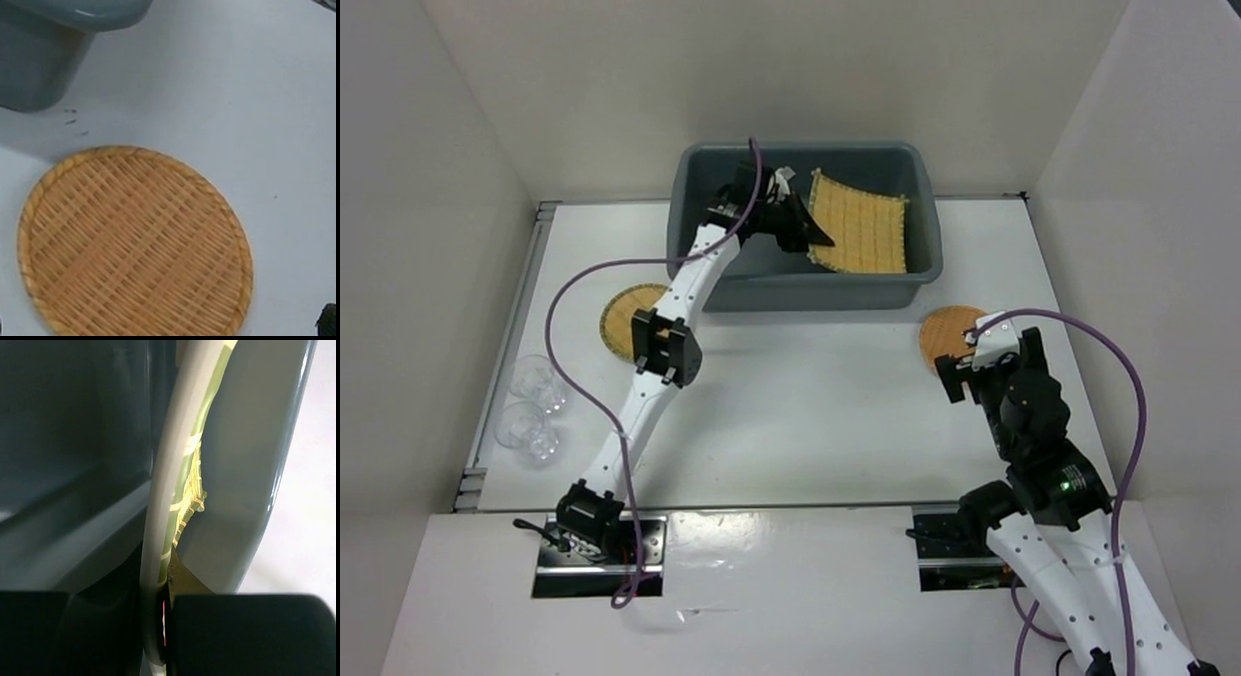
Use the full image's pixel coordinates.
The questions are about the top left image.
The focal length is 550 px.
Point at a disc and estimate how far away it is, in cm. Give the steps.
Location: (137, 258)
Endpoints: (18, 261), (253, 261)
Size in pixels = 253 - 18 = 235 px
Physical size ~ 17.7 cm
Depth = focal length * physical size / size in pixels = 550 * 17.7 / 235 = 41.4 cm
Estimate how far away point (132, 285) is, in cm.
38.6
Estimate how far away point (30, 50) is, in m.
0.349
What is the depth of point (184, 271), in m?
0.404
